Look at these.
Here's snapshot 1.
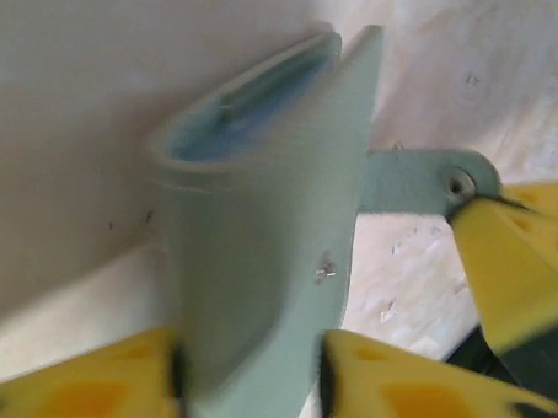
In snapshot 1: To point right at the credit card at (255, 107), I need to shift 0 cm to the right and 4 cm up.
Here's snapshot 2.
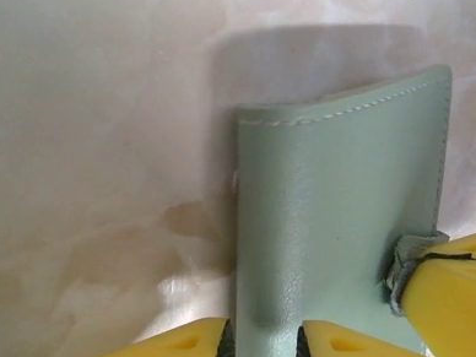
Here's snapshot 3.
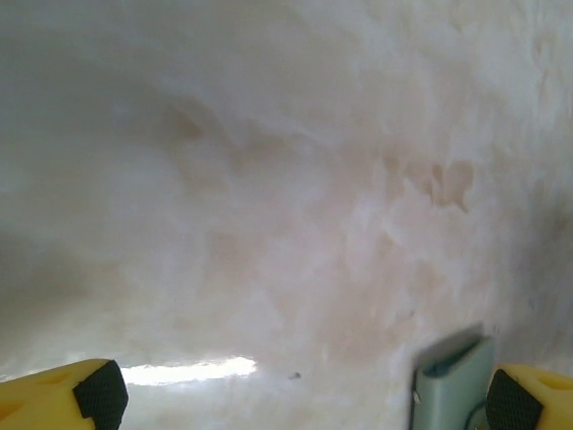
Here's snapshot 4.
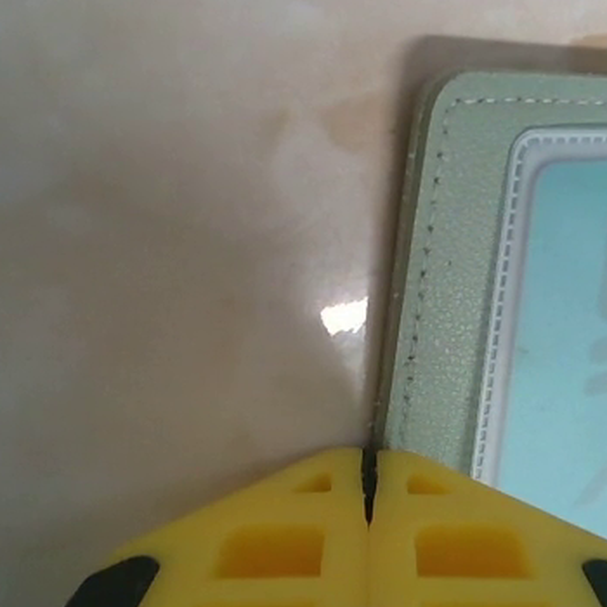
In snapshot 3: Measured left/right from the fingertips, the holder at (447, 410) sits 8 cm to the right.
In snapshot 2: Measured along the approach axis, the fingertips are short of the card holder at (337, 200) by 2 cm.
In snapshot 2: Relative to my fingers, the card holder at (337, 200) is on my right.
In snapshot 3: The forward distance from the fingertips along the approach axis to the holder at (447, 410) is 9 cm.
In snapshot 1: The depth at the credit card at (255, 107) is 11 cm.
